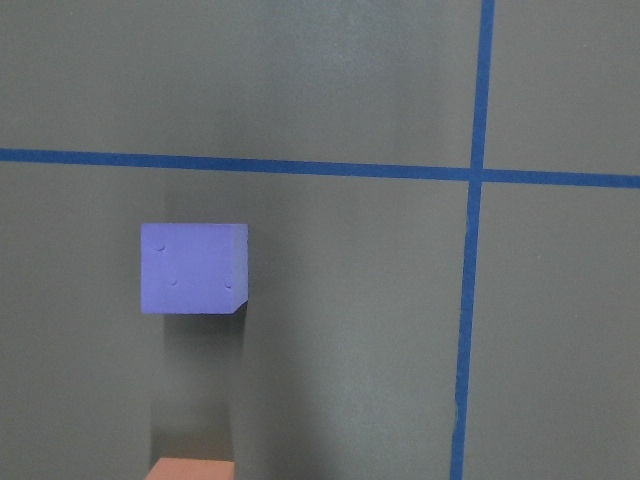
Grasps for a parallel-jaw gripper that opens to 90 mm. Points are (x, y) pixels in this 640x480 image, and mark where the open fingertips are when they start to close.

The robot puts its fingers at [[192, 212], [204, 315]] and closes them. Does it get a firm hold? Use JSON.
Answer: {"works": true}

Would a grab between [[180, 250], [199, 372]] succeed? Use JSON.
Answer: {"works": false, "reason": "finger_hits_object"}

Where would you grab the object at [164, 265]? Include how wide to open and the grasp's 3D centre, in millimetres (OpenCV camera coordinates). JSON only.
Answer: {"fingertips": [[193, 202], [200, 325]], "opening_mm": 87, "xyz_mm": [-86, 18, 324]}

